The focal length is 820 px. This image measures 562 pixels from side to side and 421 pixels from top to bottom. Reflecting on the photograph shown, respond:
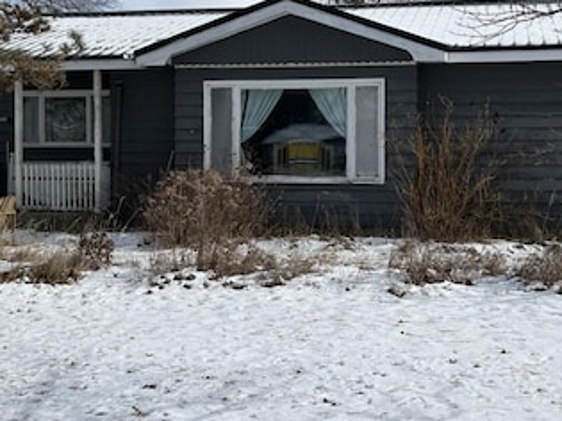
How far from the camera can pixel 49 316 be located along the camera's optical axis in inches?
294

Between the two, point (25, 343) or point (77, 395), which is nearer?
point (77, 395)

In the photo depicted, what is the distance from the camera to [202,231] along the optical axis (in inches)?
381

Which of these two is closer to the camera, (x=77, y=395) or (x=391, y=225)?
(x=77, y=395)

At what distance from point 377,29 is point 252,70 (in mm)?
2069

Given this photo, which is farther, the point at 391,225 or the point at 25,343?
the point at 391,225

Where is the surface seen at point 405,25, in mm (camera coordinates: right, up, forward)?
(2097, 3103, 13549)

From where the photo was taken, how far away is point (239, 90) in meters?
12.6

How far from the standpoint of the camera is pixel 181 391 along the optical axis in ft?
17.4

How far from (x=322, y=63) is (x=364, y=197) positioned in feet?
6.90

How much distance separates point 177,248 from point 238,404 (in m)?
5.26

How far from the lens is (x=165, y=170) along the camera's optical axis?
13.3 metres

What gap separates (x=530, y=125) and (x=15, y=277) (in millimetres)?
7441

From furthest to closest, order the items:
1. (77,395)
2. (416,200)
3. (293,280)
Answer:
(416,200) → (293,280) → (77,395)

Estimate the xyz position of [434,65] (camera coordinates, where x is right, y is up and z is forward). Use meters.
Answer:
(2.32, 2.20, 12.20)

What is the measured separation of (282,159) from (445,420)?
8.42 metres

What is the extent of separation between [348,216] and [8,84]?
5.35 m

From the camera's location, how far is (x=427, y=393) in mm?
5149

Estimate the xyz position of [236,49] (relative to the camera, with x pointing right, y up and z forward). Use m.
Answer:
(-0.68, 2.47, 12.49)

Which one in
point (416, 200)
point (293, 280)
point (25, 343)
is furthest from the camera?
point (416, 200)

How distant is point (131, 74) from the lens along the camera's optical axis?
13739mm

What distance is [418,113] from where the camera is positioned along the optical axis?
39.4 feet

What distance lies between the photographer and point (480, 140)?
1151cm
